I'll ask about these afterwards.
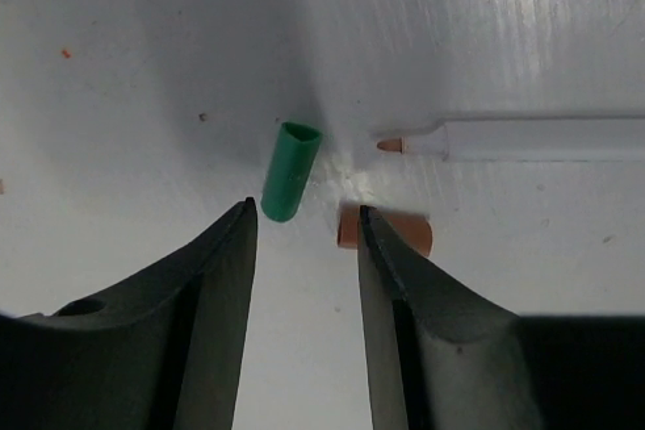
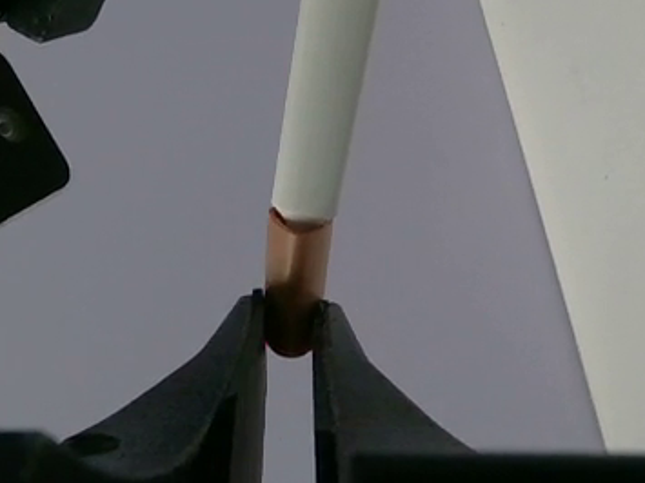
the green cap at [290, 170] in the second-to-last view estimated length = 3.3 cm
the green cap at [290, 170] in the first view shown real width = 1.3 cm
